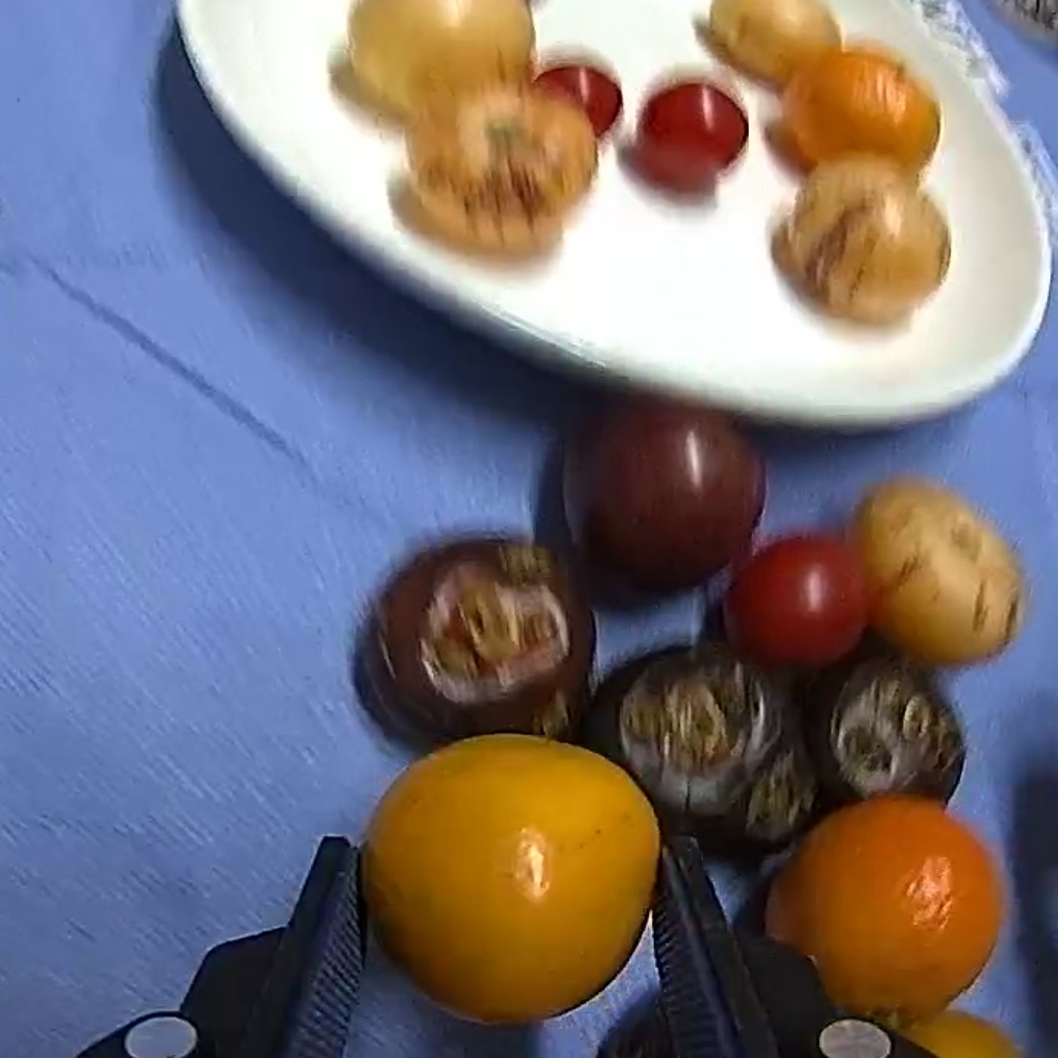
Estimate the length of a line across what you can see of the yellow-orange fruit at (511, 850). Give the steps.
True span ≈ 3.6 cm
Endpoints: (488, 1024), (527, 737)
Span in the image = √((527 − 488)² + (1024 − 737)²) = 290 px
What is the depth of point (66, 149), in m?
0.192
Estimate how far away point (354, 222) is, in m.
0.161
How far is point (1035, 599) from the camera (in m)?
0.231
